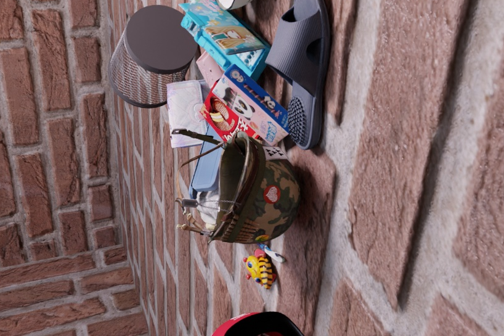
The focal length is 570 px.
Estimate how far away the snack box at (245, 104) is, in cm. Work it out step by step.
Opposite edges: (221, 76), (287, 135)
True span ≈ 15.6 cm
Span in the image = √((287 - 221)² + (135 - 76)²) = 89 px
Distance = focal length · true span / span in the image = 570 · 15.6 / 89 = 99.9 cm
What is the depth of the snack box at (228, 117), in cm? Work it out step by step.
Opposite edges: (209, 93), (260, 140)
True span ≈ 14.1 cm
Span in the image = √((260 - 209)² + (140 - 93)²) = 69 px
Distance = focal length · true span / span in the image = 570 · 14.1 / 69 = 116.5 cm
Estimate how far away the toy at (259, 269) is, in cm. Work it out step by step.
Opposite edges: (246, 257), (269, 289)
True span ≈ 8.3 cm
Span in the image = √((269 - 246)² + (289 - 257)²) = 39 px
Distance = focal length · true span / span in the image = 570 · 8.3 / 39 = 121.3 cm
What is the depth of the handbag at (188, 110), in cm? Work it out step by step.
Opposite edges: (186, 81), (187, 147)
True span ≈ 15.9 cm
Span in the image = √((187 - 186)² + (147 - 81)²) = 66 px
Distance = focal length · true span / span in the image = 570 · 15.9 / 66 = 137.3 cm
